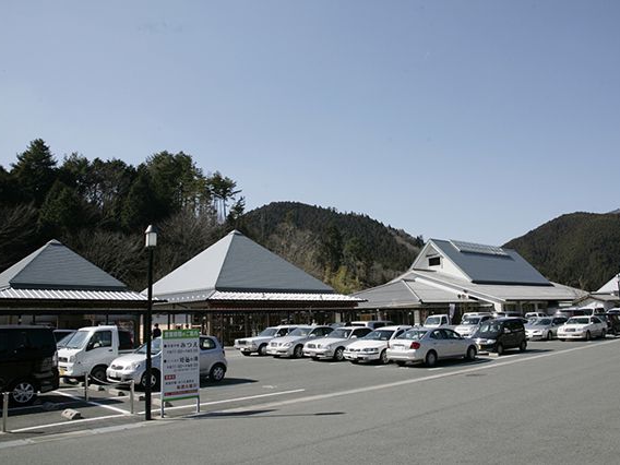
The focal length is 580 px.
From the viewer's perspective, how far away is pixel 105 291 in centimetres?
4008

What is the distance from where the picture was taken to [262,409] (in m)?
13.3

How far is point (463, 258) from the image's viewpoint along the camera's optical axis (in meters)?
67.2

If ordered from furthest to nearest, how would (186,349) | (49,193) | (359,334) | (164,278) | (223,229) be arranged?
(223,229) > (49,193) > (164,278) > (359,334) > (186,349)

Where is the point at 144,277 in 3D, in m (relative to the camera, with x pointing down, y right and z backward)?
(4.74, -17.27, -61.18)

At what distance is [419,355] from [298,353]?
8063mm

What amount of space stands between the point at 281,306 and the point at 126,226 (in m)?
32.4

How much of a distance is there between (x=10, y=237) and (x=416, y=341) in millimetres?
44057

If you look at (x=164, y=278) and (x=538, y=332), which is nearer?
(x=538, y=332)

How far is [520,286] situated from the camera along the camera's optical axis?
6800cm

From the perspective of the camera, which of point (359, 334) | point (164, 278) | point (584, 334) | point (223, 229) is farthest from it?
point (223, 229)

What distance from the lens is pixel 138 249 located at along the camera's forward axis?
210ft

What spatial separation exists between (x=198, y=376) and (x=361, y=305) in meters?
41.8

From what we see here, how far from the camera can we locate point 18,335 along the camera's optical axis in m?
14.7

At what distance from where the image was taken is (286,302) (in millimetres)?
43045

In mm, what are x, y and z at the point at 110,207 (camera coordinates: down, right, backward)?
(-2890, -23457, -69065)

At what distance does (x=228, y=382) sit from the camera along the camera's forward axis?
18.6 metres

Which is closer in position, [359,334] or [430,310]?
[359,334]

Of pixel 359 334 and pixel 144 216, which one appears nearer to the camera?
pixel 359 334

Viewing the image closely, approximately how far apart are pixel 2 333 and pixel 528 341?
3139 cm

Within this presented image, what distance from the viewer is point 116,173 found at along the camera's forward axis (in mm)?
75598

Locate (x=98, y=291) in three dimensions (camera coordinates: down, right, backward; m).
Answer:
(4.04, -14.34, -39.84)

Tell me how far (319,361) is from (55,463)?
59.7 feet
